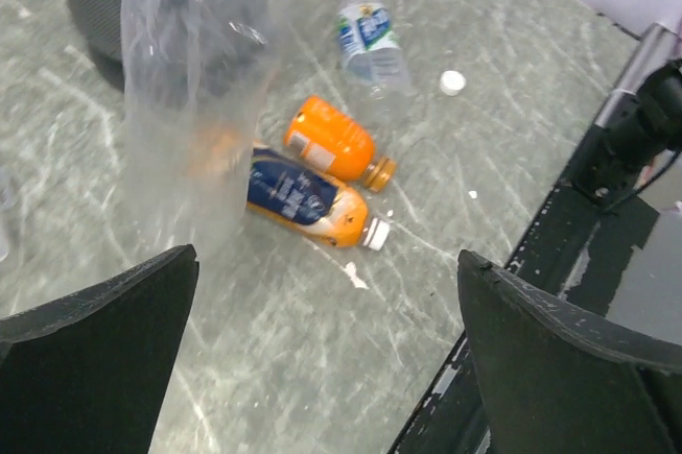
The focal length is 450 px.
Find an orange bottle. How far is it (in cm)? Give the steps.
Position in the image: (325, 136)
Opposite edges: (295, 117), (389, 180)
Size in the image = sqrt((389 - 295)**2 + (180 - 117)**2) = 113 px
Actual size ~ 11.7 cm
Depth = focal length * actual size / size in the image = 450 * 11.7 / 113 = 46.6 cm
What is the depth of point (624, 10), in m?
0.741
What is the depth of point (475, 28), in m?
0.649
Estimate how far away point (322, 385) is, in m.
0.413
